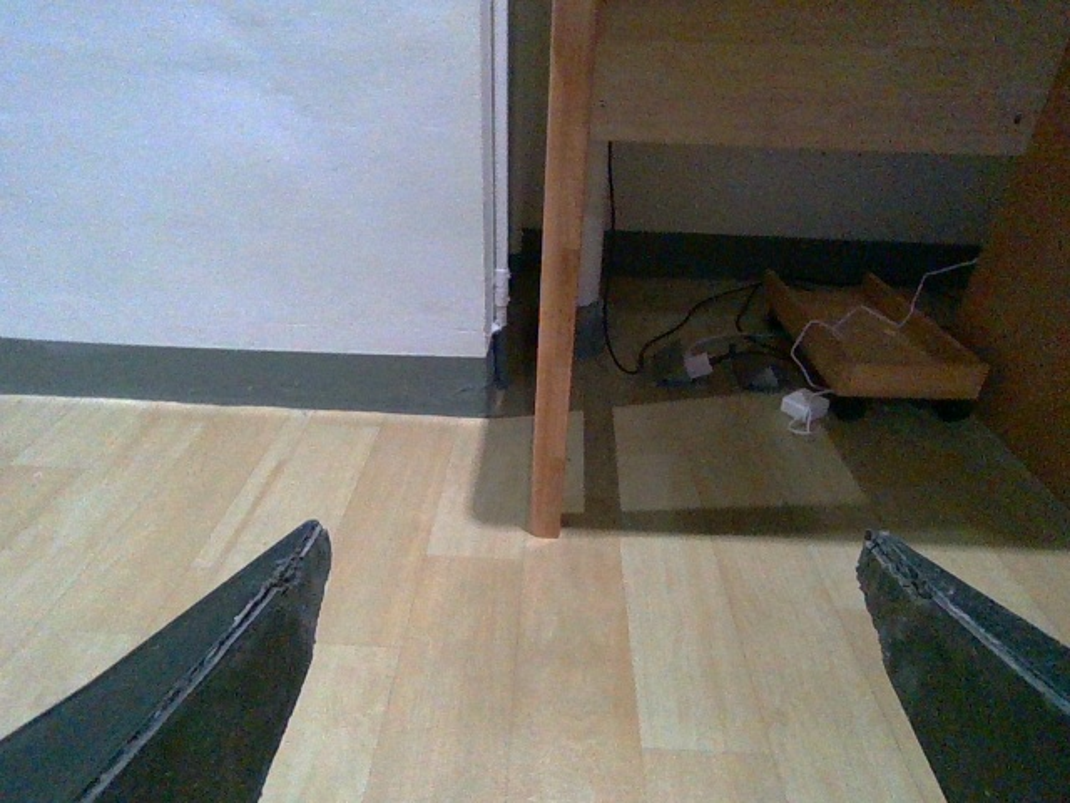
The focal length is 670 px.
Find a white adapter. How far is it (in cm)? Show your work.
Pixel: (805, 405)
Opposite edges: (782, 399), (827, 414)
Apparent size = sqrt((827 - 782)^2 + (414 - 399)^2) = 47 px
True size: about 7.7 cm
Distance = focal length * true size / apparent size = 670 * 7.7 / 47 = 109.8 cm
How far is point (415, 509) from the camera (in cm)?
90.5
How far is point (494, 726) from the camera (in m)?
0.641
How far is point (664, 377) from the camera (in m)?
1.226
